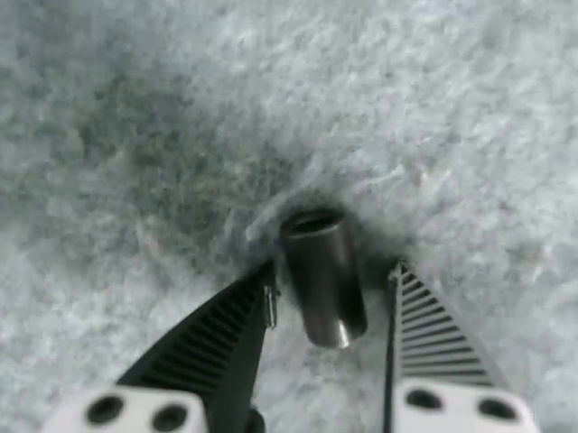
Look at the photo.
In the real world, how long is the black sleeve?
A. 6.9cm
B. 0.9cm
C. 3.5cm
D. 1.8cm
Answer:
C.
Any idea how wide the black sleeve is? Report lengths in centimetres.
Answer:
1.7cm
